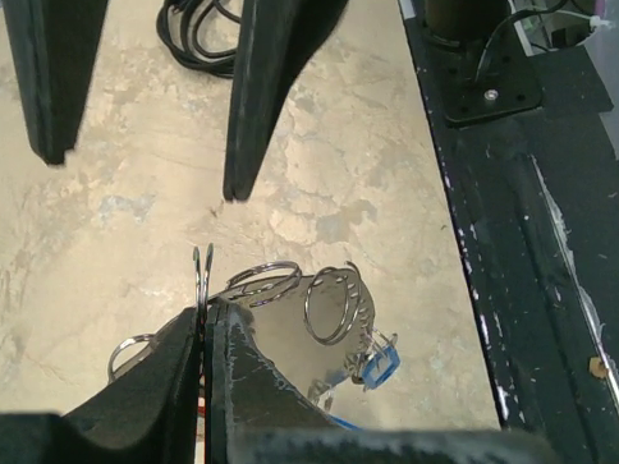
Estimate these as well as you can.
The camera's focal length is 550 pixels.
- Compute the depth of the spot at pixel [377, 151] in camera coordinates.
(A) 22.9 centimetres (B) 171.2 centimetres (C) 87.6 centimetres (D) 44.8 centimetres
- D
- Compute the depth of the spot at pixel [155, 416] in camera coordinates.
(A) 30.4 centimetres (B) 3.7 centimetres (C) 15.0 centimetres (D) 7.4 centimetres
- D
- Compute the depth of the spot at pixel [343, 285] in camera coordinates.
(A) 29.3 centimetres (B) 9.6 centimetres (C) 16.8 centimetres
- C
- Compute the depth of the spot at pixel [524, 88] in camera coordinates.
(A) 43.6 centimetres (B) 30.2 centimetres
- A
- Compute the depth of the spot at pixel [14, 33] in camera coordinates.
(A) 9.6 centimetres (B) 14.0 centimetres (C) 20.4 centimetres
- A
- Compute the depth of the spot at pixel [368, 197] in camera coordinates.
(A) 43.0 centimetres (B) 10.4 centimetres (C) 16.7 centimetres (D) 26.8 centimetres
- A
